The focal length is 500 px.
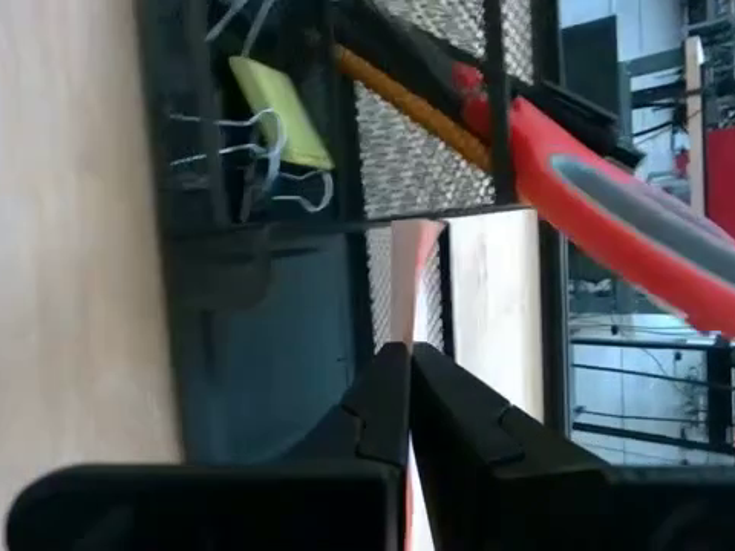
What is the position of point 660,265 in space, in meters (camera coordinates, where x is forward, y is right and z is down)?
(0.116, 0.067, -0.002)

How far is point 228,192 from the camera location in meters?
0.157

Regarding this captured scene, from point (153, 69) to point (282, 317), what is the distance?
0.092 m

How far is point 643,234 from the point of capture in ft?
0.393

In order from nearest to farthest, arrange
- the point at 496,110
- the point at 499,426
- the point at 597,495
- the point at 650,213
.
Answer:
the point at 597,495 < the point at 499,426 < the point at 650,213 < the point at 496,110

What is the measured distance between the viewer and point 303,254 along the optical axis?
194 millimetres

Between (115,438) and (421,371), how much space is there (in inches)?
3.78

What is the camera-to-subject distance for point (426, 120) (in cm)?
16.6

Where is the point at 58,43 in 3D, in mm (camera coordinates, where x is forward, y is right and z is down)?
(120, -76, -57)

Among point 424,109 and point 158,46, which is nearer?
point 158,46

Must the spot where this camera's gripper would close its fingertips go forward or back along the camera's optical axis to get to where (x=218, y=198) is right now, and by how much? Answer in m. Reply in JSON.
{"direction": "forward", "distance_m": 0.037}

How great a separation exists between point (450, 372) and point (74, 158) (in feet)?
0.351

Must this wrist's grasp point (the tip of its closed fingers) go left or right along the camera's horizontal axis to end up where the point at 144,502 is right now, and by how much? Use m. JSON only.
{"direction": "left", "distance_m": 0.024}

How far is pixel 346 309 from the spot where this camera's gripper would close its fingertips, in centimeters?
10.9

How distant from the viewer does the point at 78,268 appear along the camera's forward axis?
12.6 centimetres

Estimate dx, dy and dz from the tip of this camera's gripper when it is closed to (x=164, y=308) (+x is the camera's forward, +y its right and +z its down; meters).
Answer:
(0.038, -0.068, -0.009)

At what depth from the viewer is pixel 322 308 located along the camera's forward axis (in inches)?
8.05

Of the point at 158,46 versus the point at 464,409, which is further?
the point at 158,46

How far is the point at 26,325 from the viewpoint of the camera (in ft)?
0.383

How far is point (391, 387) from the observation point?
0.081m

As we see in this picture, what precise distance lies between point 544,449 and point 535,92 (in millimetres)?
125

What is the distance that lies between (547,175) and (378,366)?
0.252 ft

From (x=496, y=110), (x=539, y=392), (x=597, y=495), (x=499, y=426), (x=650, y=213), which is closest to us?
(x=597, y=495)

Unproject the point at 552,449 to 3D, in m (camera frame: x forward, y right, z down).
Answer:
(0.061, 0.022, 0.021)

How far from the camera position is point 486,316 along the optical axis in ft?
1.123

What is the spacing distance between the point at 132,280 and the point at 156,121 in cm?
4.7

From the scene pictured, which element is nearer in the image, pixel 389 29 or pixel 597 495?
pixel 597 495
